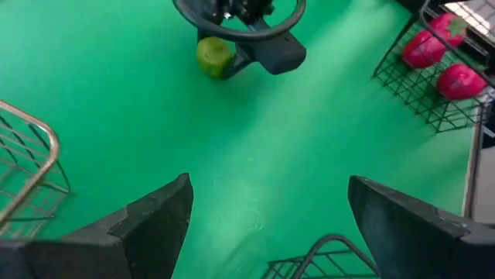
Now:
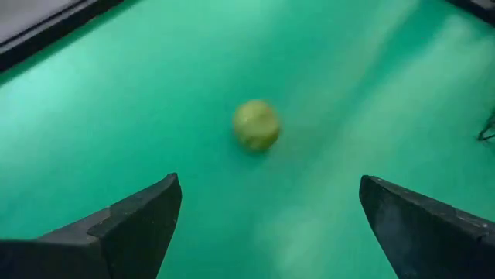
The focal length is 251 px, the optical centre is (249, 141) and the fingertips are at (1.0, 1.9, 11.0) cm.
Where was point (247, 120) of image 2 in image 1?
[205, 51]
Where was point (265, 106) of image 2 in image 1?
[218, 42]
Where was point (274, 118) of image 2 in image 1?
[227, 50]
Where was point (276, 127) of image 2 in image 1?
[229, 56]
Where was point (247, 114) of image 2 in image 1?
[204, 47]
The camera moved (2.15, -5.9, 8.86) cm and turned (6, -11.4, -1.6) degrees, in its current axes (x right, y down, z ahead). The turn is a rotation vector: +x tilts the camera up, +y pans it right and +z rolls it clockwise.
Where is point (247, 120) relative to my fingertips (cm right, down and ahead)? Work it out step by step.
In image 1: (205, 51)
Lens distortion: small
With the camera's turn undone = (205, 51) rotated by (-6, 11.4, 1.6) degrees = (258, 80)
Disparity in y = 80 − 120 = -40 px
Pixels from centre = 80 − 141 = -61 px
Depth = (focal length × move down − pixels from centre × move ahead) / disparity = (251 × (-5.9) − (-61) × 8.86) / (-40) = (-1480.9 − (-540.46)) / (-40) = -940.44 / (-40) = 23.5 cm
Right of the camera = (x − centre x) × depth / focal length = (247 − 249) × 23.5 / 251 = -0.2 cm
Down from the camera = (y − centre y) × depth / focal length = (120 − 141) × 23.5 / 251 = -2.0 cm
From the fingertips = (right, down, depth) − fingertips = (-0.2, -2.0, 23.5) − (1.0, 1.9, 11.0) = (-1.2, -3.9, 12.5) cm
Between the fingers? no
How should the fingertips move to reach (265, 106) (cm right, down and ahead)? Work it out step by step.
In image 1: (218, 42)
Lens distortion: small
With the camera's turn undone = (218, 42) rotated by (-6, 11.4, 1.6) degrees = (271, 72)
Disparity in y = 72 − 106 = -34 px
Pixels from centre = 72 − 141 = -69 px
Depth = (focal length × move down − pixels from centre × move ahead) / disparity = (251 × (-5.9) − (-69) × 8.86) / (-34) = (-1480.9 − (-611.34)) / (-34) = -869.56 / (-34) = 25.6 cm
Right of the camera = (x − centre x) × depth / focal length = (265 − 249) × 25.6 / 251 = 1.6 cm
Down from the camera = (y − centre y) × depth / focal length = (106 − 141) × 25.6 / 251 = -3.6 cm
From the fingertips = (right, down, depth) − fingertips = (1.6, -3.6, 25.6) − (1.0, 1.9, 11.0) = (0.6, -5.5, 14.6) cm
Between the fingers? no
